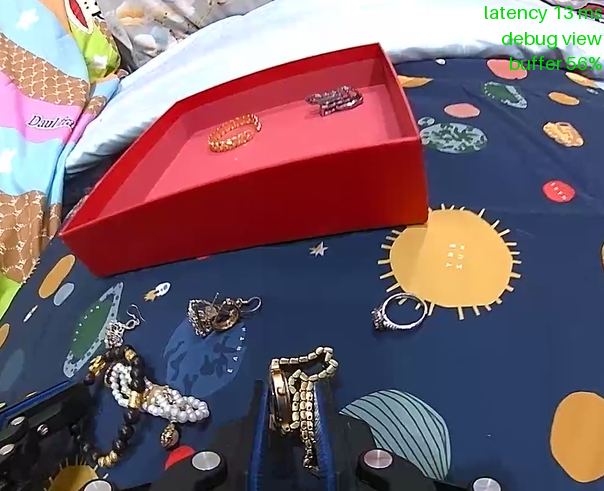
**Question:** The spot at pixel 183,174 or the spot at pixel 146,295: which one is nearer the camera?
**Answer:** the spot at pixel 146,295

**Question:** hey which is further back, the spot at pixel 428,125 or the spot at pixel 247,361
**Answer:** the spot at pixel 428,125

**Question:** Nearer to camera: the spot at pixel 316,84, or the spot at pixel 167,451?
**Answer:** the spot at pixel 167,451

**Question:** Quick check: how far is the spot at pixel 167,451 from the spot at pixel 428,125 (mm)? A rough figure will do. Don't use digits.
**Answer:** two hundred seventy-six millimetres

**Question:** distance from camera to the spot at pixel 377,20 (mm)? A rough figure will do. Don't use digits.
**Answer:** five hundred millimetres

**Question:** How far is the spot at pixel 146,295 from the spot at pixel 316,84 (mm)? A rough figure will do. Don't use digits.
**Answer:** two hundred seventy-six millimetres

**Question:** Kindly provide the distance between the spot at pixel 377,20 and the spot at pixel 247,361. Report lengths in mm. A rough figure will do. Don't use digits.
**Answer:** five hundred seventy-four millimetres

